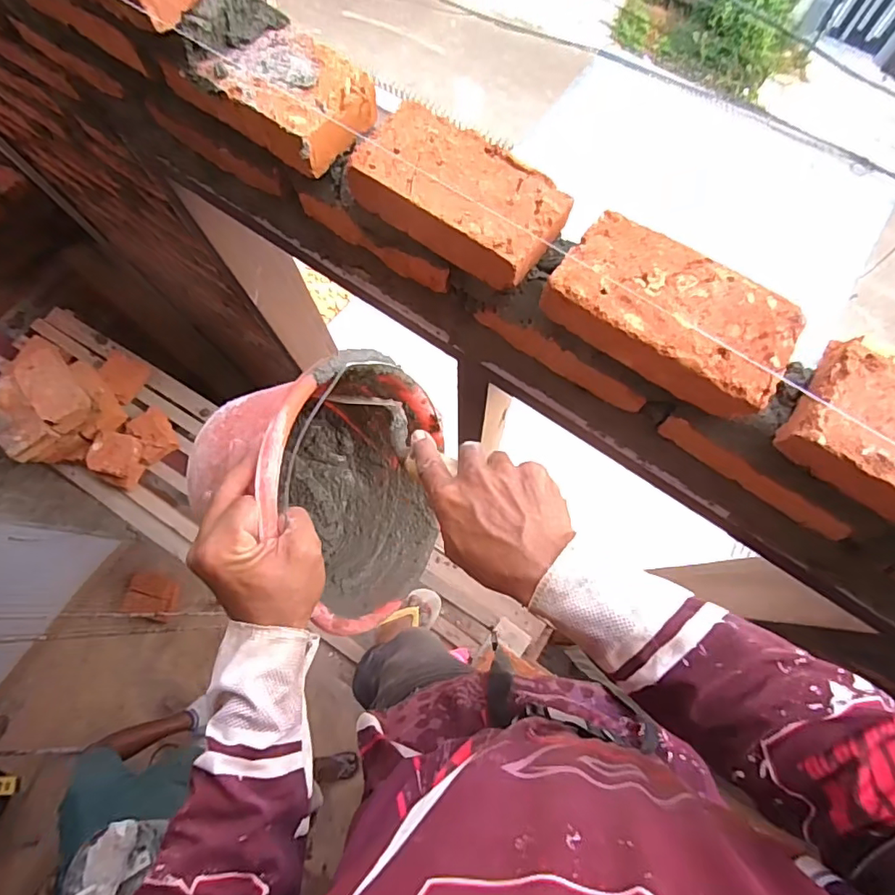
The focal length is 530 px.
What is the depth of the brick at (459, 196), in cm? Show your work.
Edges: (361, 142), (542, 256)
Physical size ≈ 19.8 cm
Size in the image = sqrt((542 - 361)^2 + (256 - 142)^2) = 214 px
Depth = focal length * physical size / size in the image = 530 * 19.8 / 214 = 49.0 cm
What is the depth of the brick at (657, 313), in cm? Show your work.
Edges: (564, 257), (781, 375)
Physical size ≈ 21.0 cm
Size in the image = sqrt((781 - 564)^2 + (375 - 257)^2) = 247 px
Depth = focal length * physical size / size in the image = 530 * 21.0 / 247 = 45.1 cm
